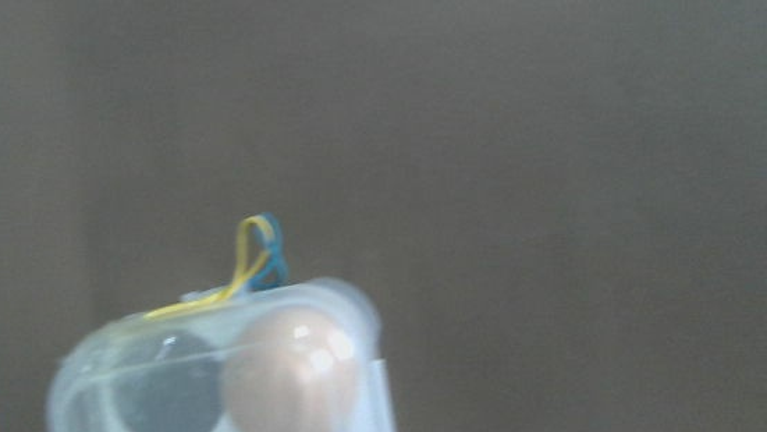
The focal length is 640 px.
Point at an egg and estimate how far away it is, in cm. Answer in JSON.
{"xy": [291, 368], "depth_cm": 19.2}
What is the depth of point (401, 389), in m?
0.24
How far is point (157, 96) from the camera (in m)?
0.27
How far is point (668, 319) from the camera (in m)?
0.22
